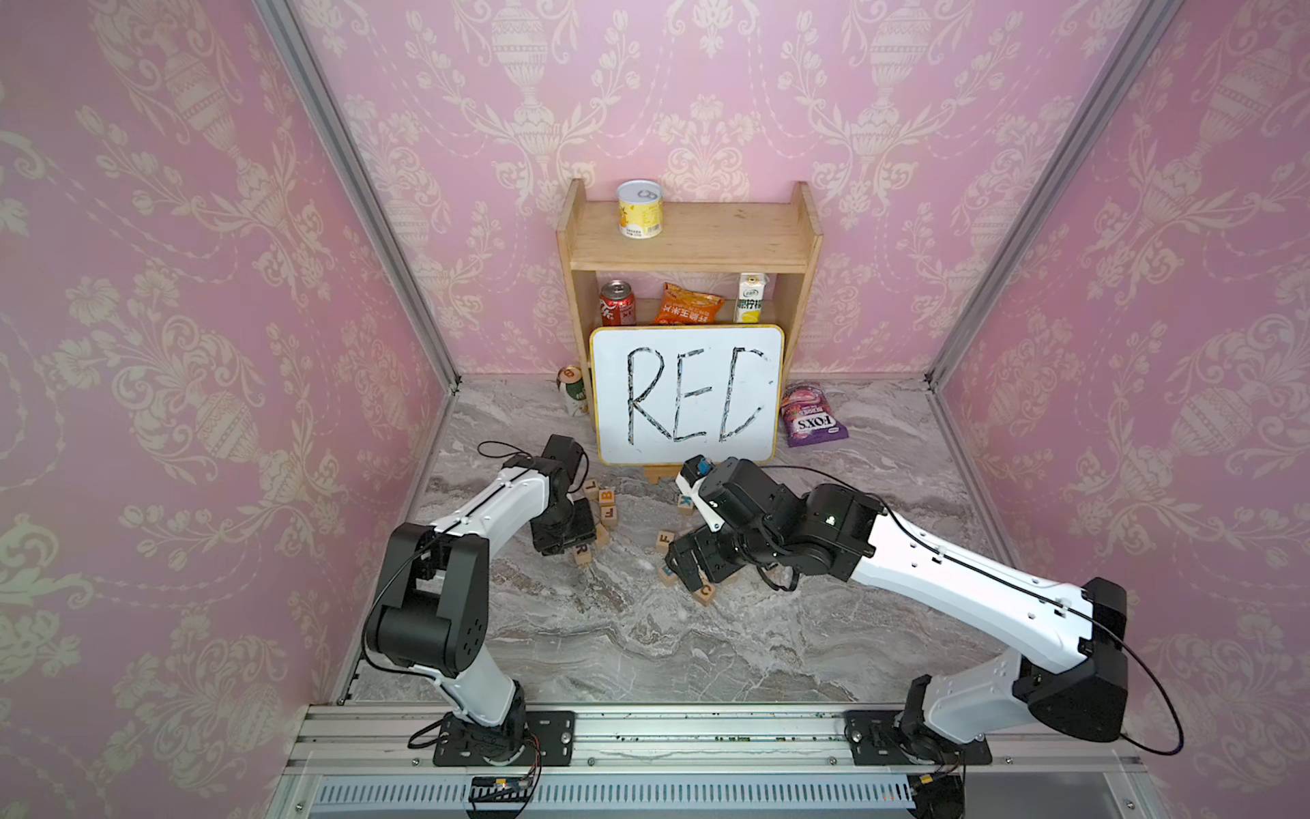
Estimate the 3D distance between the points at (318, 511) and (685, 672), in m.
0.64
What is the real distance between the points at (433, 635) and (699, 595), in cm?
49.4
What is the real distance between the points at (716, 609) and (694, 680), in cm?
11.8
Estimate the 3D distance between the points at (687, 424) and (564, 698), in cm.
50.8
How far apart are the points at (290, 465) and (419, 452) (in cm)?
39.3
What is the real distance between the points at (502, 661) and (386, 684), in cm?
18.3
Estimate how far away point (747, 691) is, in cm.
79.8
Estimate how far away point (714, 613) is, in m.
0.88
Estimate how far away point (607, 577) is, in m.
0.92
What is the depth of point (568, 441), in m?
0.78
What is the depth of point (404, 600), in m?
0.47
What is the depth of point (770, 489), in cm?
52.6
